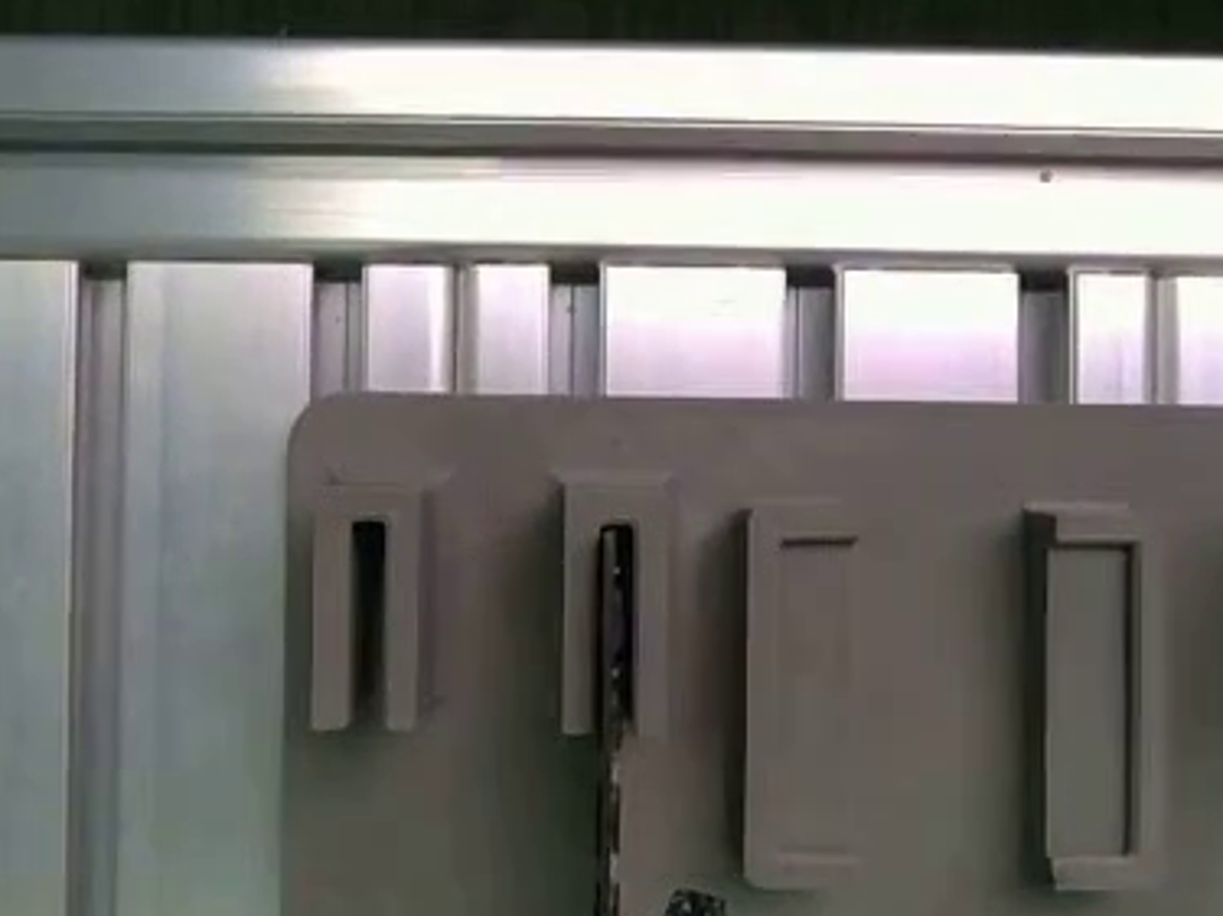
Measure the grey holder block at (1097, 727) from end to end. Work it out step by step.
Real size ≈ 5.9 cm
Edges: (1094, 505), (1100, 890)
Size in pixels = √((1100 - 1094)² + (890 - 505)²) = 385 px
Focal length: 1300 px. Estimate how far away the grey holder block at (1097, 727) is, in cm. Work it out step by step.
Depth = focal length · real size / size in pixels = 1300 · 5.9 / 385 = 19.9 cm
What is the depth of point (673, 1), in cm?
102.4
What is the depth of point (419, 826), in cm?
20.8
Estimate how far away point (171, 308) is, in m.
0.215
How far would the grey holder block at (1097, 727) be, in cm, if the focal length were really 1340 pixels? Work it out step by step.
Depth = focal length · real size / size in pixels = 1340 · 5.9 / 385 = 20.5 cm
